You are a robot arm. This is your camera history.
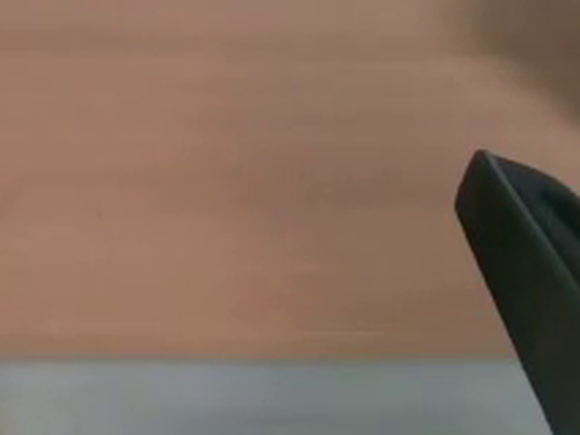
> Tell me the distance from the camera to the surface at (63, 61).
It's about 572 mm away.
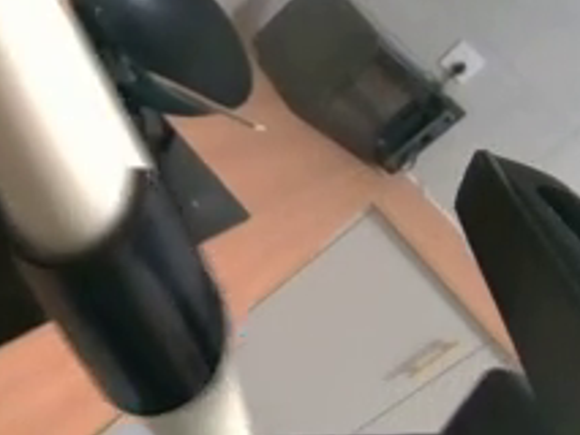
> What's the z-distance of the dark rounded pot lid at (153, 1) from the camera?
1143 mm, roughly.
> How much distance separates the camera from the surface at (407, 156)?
2206 mm or so.
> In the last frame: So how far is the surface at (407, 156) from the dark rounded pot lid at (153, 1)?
I'd say 1157 mm.
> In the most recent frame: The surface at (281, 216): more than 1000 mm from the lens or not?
yes
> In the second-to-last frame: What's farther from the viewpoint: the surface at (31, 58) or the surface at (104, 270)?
The surface at (31, 58) is the more distant one.
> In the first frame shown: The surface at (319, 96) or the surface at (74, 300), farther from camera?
My answer is the surface at (319, 96).
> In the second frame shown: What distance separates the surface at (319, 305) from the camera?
About 1881 mm.
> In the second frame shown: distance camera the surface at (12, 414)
647 mm or so.
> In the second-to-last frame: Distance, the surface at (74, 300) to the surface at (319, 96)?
roughly 232 mm
